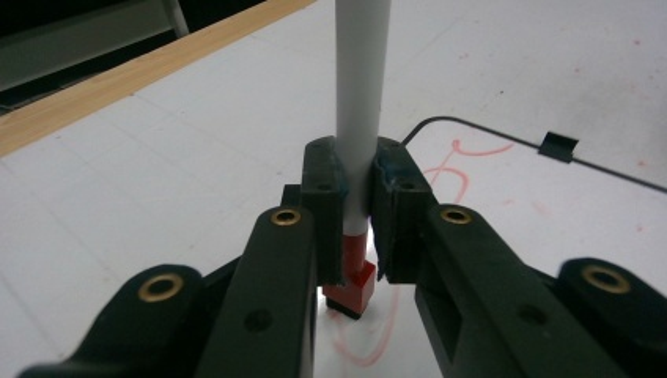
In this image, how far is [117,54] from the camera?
1432 mm

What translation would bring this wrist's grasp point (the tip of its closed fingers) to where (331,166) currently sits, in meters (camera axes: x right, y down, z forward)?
(-0.005, -0.002, -0.012)

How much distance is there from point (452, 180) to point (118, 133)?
8.38 inches

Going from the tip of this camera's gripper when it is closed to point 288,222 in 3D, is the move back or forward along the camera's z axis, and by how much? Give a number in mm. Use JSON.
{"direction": "back", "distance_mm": 32}

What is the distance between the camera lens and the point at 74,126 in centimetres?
23.3

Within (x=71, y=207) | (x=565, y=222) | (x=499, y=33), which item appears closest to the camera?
(x=565, y=222)

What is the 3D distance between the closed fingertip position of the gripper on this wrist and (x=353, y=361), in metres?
0.066

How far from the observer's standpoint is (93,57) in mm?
1367

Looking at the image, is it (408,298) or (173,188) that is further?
(173,188)

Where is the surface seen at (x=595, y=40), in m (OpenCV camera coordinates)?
(0.221, -0.126, 0.286)

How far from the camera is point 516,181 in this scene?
0.573 feet

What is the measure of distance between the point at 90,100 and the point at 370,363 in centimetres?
31.2

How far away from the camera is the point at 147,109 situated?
0.244m

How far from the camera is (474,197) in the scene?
0.169 metres

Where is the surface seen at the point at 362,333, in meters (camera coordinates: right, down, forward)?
(0.011, 0.053, 0.126)

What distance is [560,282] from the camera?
0.207ft

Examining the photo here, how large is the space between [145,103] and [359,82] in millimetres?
222

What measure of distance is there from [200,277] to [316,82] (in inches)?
8.63

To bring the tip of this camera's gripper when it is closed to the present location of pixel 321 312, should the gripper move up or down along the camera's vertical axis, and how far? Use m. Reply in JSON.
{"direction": "down", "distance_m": 0.050}

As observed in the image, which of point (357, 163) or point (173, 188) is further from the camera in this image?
point (173, 188)

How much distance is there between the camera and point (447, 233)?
0.072 metres

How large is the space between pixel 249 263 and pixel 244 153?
15.1cm

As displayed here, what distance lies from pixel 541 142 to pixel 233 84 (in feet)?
0.703

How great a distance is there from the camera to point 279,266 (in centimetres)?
6.3

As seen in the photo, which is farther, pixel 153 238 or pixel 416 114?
pixel 416 114

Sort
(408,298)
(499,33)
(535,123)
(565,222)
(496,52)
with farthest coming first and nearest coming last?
(499,33)
(496,52)
(535,123)
(565,222)
(408,298)

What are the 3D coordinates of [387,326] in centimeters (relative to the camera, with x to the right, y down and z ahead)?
(2.0, 5.1, 12.7)
